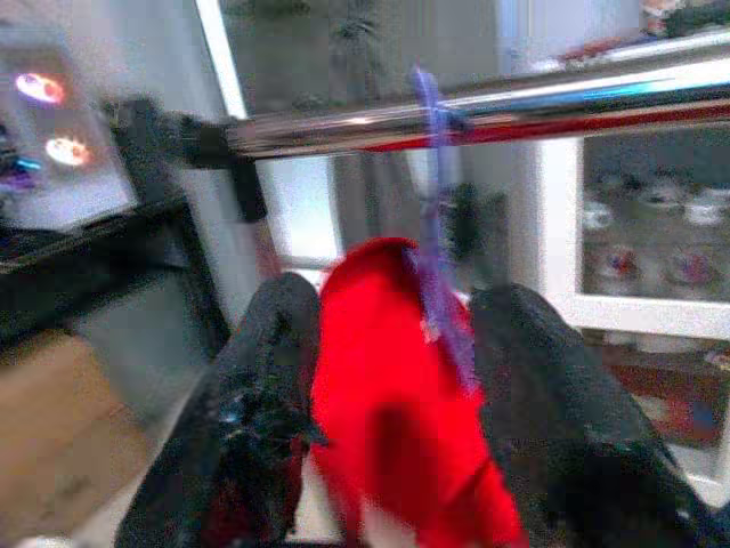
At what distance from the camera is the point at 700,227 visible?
0.708m

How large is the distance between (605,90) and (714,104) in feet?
0.110

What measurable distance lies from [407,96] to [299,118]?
0.056 meters

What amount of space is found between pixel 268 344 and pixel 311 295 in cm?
2.4

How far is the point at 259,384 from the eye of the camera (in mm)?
64

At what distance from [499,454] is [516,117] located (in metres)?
0.144

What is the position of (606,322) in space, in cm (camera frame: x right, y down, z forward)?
(41.7, 9.2, 78.2)

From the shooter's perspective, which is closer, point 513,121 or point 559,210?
point 513,121

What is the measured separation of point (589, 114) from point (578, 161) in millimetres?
607

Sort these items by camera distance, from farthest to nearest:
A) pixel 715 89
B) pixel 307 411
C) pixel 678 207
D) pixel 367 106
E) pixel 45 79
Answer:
pixel 45 79 > pixel 678 207 > pixel 367 106 > pixel 715 89 > pixel 307 411

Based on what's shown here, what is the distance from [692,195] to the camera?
2.279 ft

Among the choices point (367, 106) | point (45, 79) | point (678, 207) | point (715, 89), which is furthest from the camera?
point (45, 79)

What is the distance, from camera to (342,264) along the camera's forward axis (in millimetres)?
251

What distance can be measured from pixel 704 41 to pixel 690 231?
0.710 m

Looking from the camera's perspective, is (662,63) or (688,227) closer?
(662,63)

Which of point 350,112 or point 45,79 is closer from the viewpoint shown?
point 350,112

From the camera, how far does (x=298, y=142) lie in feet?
0.772

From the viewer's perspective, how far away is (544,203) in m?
0.755

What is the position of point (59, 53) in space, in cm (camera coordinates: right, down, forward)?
(-67.8, -48.3, 102.9)

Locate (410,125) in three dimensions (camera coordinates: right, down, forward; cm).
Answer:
(2.1, -6.4, 20.6)

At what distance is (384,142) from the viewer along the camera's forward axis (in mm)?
220

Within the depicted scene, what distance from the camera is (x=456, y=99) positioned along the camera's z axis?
18.9 cm

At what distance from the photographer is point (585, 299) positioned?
785 mm
